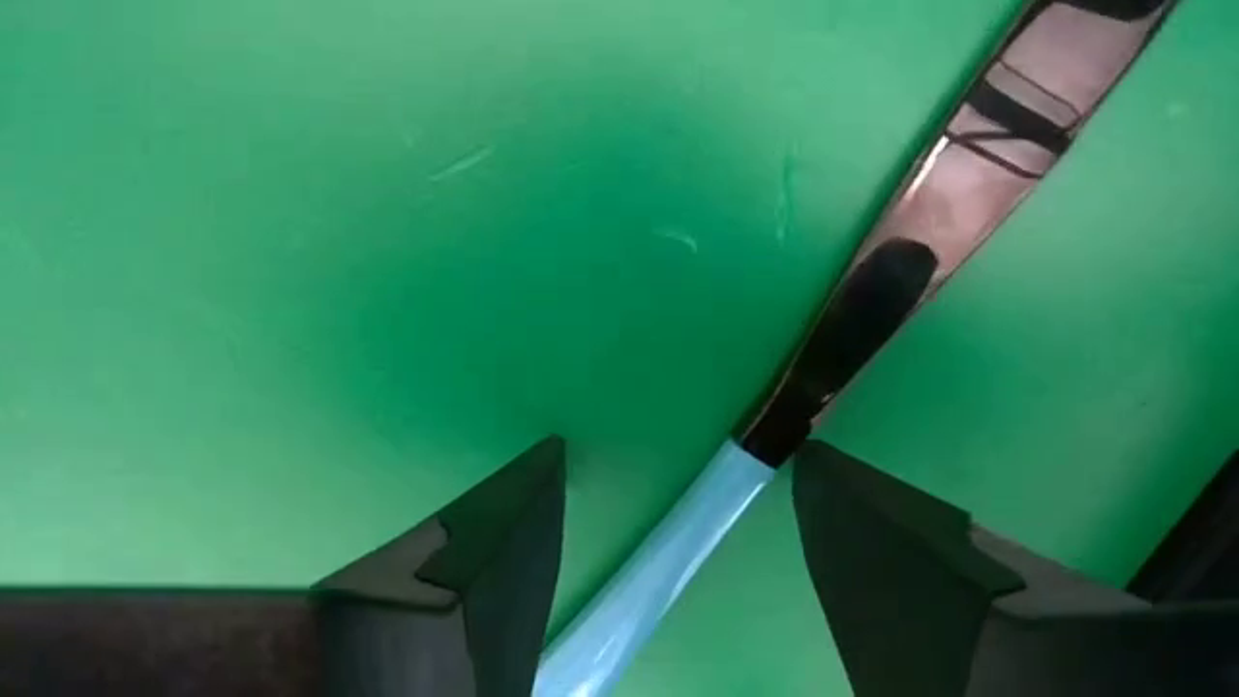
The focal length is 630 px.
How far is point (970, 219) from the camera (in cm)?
10.0
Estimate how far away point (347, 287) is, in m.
0.10
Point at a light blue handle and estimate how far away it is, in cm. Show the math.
Position in the image: (595, 647)
Edges: (627, 561), (674, 598)
Apparent span = sqrt((674 - 627)**2 + (598 - 561)**2) = 60 px
Real span ~ 1.2 cm
Distance = focal length * real span / apparent span = 630 * 1.2 / 60 = 12.6 cm
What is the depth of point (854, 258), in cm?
10.1
